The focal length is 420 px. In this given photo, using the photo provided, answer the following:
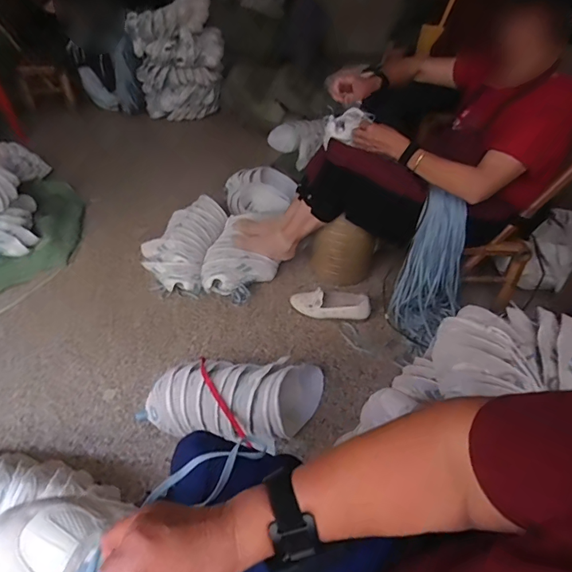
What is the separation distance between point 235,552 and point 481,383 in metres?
0.59

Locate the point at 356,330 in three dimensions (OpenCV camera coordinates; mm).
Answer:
(204, 129, 1217)

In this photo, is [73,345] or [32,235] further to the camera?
[32,235]

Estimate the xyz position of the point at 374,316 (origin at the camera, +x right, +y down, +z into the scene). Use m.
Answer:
(0.270, 0.093, 1.273)

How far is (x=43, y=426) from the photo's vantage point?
968 mm

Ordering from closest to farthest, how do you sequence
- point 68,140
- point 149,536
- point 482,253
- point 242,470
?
point 149,536, point 242,470, point 482,253, point 68,140

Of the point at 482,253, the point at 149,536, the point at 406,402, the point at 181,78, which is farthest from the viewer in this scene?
the point at 181,78

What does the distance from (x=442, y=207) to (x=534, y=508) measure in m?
0.91

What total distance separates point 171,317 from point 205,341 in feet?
0.49

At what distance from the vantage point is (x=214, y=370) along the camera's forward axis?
37.62 inches

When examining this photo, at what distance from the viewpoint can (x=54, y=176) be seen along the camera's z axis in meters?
1.86

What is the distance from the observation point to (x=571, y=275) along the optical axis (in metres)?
1.20

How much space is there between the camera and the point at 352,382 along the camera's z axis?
1.08 meters

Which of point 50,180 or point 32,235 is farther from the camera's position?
point 50,180

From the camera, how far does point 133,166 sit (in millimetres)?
1888

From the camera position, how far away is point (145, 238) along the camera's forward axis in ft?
5.07

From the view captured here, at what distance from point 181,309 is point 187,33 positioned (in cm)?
178.8

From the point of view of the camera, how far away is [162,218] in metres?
1.64

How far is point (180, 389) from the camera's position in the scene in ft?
2.98

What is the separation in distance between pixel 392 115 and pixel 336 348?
117.7cm

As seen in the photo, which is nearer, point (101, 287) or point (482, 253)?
point (482, 253)

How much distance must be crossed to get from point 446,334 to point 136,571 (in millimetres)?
662

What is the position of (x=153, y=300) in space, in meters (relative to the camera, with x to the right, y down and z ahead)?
(-0.410, 0.045, 1.298)
